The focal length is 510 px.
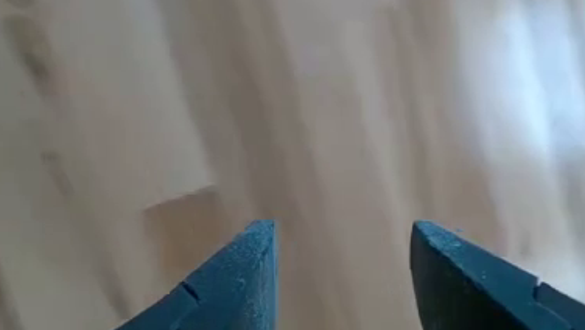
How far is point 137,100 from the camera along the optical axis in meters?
0.209

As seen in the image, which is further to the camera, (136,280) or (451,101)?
(451,101)

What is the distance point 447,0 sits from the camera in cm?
28.5

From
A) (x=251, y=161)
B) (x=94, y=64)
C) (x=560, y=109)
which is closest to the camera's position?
(x=94, y=64)

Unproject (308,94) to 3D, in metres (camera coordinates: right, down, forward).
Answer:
(0.008, -0.035, 0.246)

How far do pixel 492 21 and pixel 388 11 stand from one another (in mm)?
80

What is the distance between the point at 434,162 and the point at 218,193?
0.420 feet

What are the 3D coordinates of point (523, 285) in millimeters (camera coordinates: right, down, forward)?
(34, 18, 74)

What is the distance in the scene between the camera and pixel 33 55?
191mm

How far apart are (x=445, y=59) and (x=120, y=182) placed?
7.45 inches

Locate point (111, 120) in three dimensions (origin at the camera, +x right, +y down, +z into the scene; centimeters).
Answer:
(-7.3, -1.8, 20.5)

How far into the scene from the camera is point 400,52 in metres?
0.271

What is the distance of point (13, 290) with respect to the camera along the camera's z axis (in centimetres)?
19.1

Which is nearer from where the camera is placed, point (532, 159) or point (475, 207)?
point (475, 207)

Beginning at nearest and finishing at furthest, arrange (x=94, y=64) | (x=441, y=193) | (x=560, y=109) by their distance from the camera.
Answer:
(x=94, y=64), (x=441, y=193), (x=560, y=109)

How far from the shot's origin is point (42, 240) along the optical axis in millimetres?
195

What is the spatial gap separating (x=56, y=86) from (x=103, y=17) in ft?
0.109

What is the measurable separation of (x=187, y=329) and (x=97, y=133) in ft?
0.518

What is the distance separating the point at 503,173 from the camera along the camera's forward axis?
310 mm

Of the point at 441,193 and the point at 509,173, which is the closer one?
the point at 441,193

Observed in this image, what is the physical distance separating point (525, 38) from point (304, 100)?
16.6 centimetres

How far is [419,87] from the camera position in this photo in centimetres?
27.8

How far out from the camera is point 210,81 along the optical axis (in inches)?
8.79
